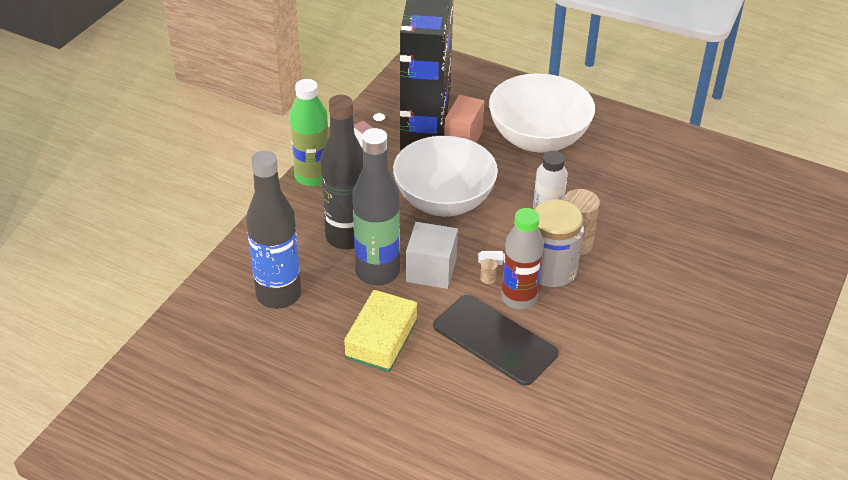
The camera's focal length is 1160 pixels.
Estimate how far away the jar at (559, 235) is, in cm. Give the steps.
Actual size: about 11.5 cm
Opposite edges: (557, 200), (563, 285)
Size in the image = sqrt((563 - 557)^2 + (285 - 200)^2) = 85 px
Distance from the camera = focal length * actual size / size in the image = 1160 * 11.5 / 85 = 156.9 cm
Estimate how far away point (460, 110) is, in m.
1.727
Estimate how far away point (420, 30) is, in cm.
161.0
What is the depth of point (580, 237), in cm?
150.3
